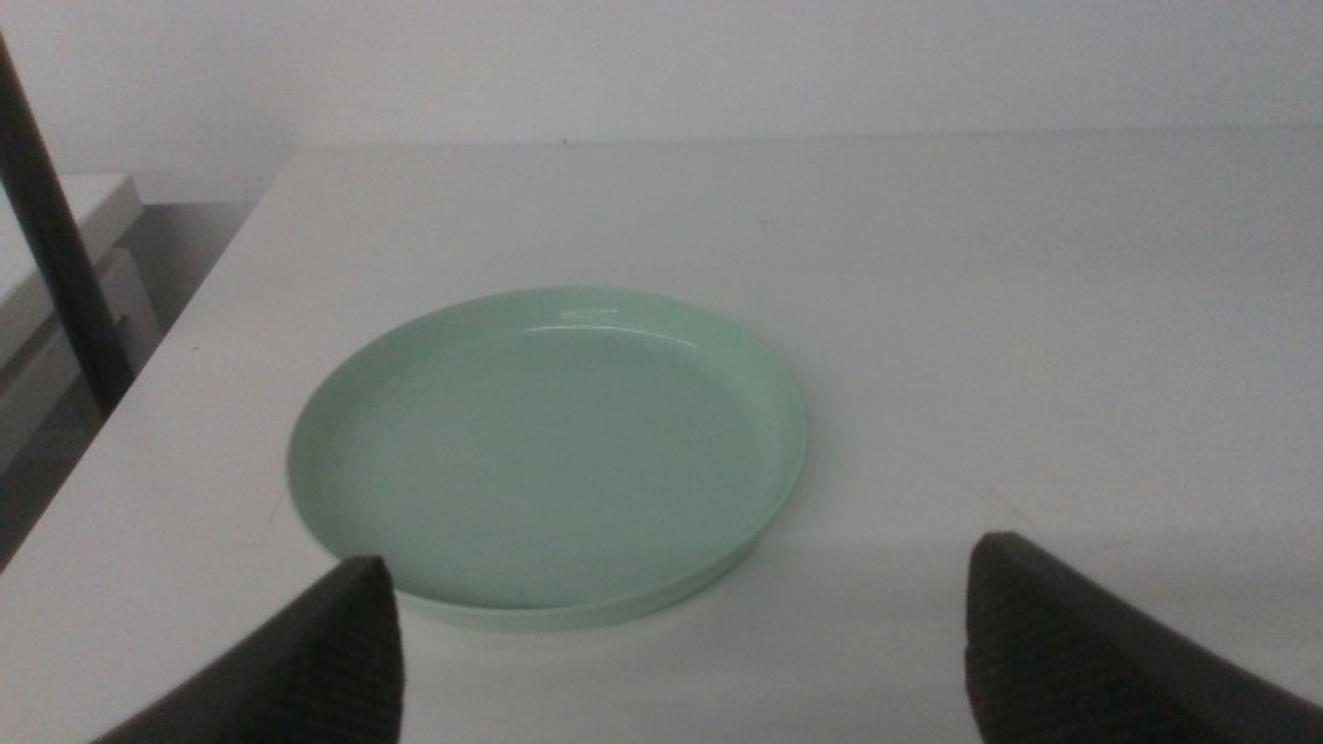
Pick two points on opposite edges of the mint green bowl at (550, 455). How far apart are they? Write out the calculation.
Actual span ≈ 17.6 cm
Edges: (288, 458), (803, 458)
Span in the image = 803 − 288 = 515 px
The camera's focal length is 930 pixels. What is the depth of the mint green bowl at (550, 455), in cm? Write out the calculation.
Distance from the camera = focal length × actual span / span in the image = 930 × 17.6 / 515 = 31.8 cm
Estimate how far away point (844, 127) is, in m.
0.59
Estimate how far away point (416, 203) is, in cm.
53.9
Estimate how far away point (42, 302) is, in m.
0.45
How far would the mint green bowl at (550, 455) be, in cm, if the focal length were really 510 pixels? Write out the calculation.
Distance from the camera = focal length × actual span / span in the image = 510 × 17.6 / 515 = 17.4 cm
